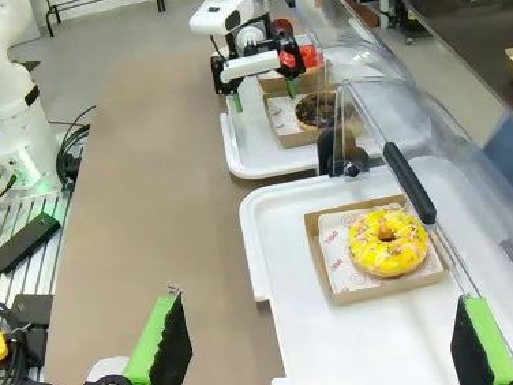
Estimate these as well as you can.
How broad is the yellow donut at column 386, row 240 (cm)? ~8.9 cm
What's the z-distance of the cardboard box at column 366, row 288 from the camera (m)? ~0.523 m
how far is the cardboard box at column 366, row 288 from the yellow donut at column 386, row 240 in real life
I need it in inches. ~2.7 in
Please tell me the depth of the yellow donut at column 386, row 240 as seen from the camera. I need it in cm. ~56.4 cm
